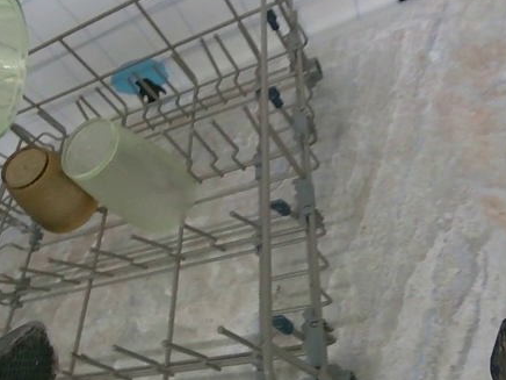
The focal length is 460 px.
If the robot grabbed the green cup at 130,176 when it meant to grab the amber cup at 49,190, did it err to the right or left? right
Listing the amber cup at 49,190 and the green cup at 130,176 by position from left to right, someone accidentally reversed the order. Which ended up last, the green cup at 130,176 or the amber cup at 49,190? the amber cup
